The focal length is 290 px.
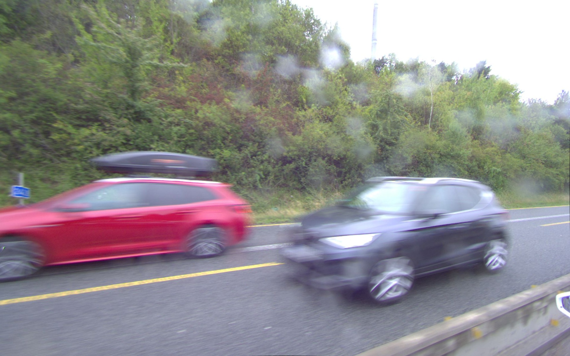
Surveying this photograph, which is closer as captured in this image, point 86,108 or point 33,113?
point 33,113

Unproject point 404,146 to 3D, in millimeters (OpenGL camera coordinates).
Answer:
(7708, 2121, -19275)

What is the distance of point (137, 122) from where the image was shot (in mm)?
11133

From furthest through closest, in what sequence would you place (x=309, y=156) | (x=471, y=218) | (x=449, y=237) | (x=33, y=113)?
1. (x=309, y=156)
2. (x=33, y=113)
3. (x=471, y=218)
4. (x=449, y=237)

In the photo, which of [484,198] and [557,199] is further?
[557,199]

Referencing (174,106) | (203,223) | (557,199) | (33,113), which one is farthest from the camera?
(557,199)

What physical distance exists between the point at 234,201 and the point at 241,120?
796 centimetres

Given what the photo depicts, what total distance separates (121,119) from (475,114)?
31.1 metres

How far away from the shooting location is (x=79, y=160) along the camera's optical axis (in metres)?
9.96

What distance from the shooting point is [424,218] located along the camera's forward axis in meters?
4.40

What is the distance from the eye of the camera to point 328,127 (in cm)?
1721

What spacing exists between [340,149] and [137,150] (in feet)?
31.3

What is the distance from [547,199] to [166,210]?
28.3 m

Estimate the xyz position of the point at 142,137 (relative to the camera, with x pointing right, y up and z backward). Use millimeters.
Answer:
(-5413, 1542, -10933)

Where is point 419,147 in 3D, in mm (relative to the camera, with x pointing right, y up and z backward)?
(8723, 2066, -19311)

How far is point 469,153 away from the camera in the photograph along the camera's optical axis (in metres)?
23.9

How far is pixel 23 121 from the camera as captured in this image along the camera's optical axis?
10.2m

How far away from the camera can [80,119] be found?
10729mm

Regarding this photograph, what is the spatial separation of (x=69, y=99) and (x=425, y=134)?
22559 millimetres

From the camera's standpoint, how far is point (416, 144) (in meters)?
19.6

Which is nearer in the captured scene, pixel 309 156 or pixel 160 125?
pixel 160 125

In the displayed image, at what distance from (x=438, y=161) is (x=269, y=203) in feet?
60.3

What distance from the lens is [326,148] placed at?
1545 centimetres
